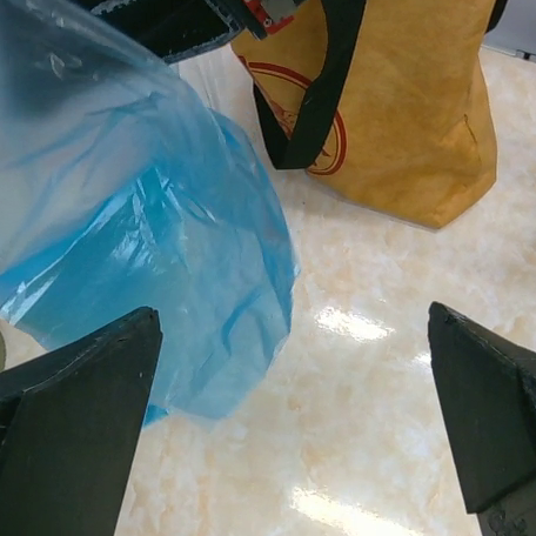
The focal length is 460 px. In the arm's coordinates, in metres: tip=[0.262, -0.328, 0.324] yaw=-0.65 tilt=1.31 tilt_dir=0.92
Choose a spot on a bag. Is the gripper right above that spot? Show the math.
Bag: at (372, 99)
Where the gripper would land: (292, 419)
Error right in the picture ≈ 0.067 m
Error up in the picture ≈ 0.238 m
Picture right, in the arm's axes = (cos(yaw), sin(yaw)) = (cos(-0.65), sin(-0.65)) = (0.796, -0.605)
Picture up, in the arm's axes = (-sin(yaw), cos(yaw)) = (0.605, 0.796)
Move = error right × picture right + error up × picture up = 0.067 × (0.796, -0.605) + 0.238 × (0.605, 0.796) = (0.197, 0.149) m
Goal = tip + move = (0.262, -0.328) + (0.197, 0.149) = (0.459, -0.179) m
Distance to move = √(0.197² + 0.149²) = 0.247 m
Lined up (within 0.02 m)? 0.247 ≥ 0.02, so no
